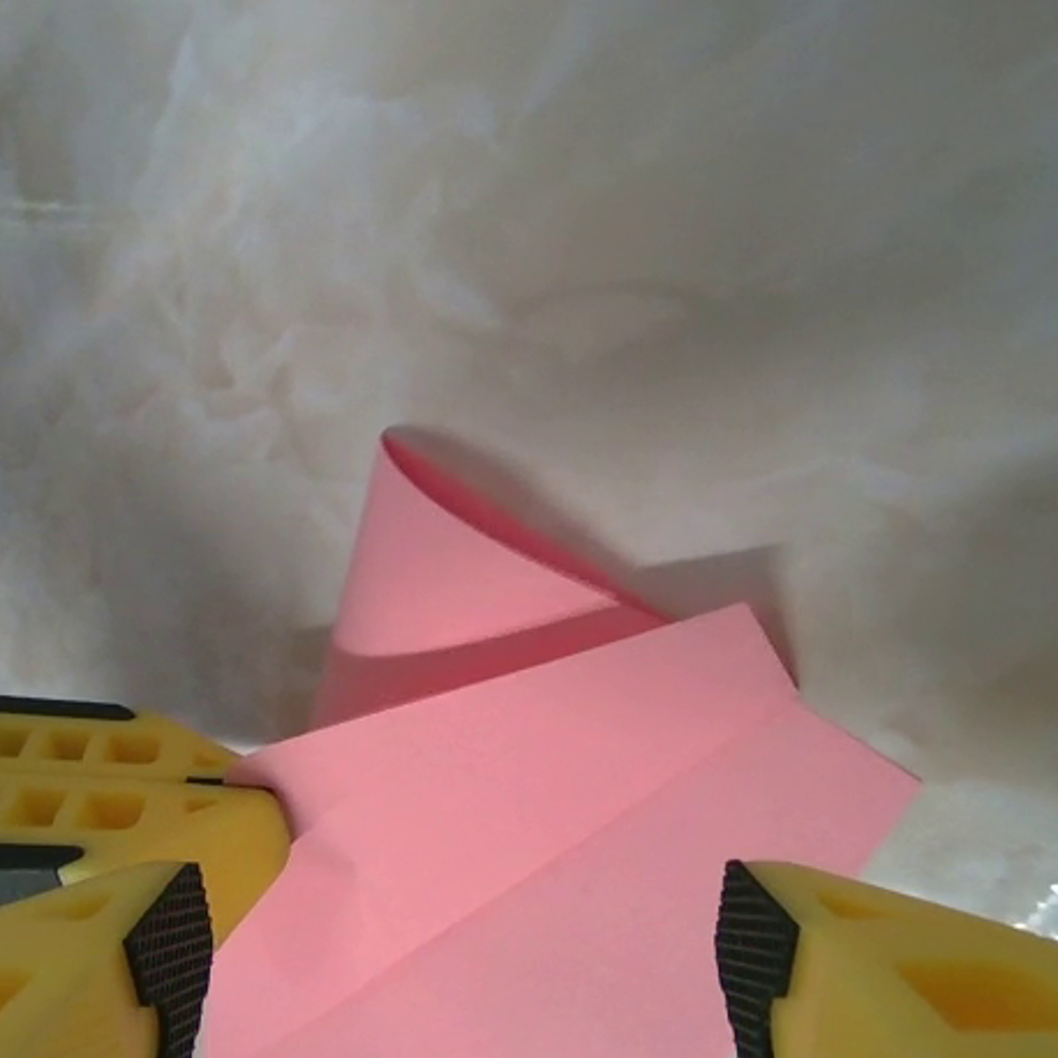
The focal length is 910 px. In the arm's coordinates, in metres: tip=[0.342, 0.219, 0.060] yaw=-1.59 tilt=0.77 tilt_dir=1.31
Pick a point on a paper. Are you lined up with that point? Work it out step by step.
Paper: at (534, 781)
Going straight down, the gripper lands at: (699, 742)
Gap right in the image ≈ -0.026 m
Gap up in the image ≈ -0.014 m
Image right, in the arm's axes = (cos(yaw), sin(yaw)) = (cos(-1.59), sin(-1.59)) = (-0.019, -1.000)
Image up, in the arm's axes = (-sin(yaw), cos(yaw)) = (1.000, -0.019)
Move = gap right × image right + gap up × image up = -0.026 × (-0.019, -1.000) + (-0.014) × (1.000, -0.019) = (-0.014, 0.026) m
Goal = tip + move = (0.342, 0.219) + (-0.014, 0.026) = (0.328, 0.245) m
Distance to move = √((-0.014)² + 0.026²) = 0.030 m
Lined up (within 0.02 m)? 0.030 ≥ 0.02, so no
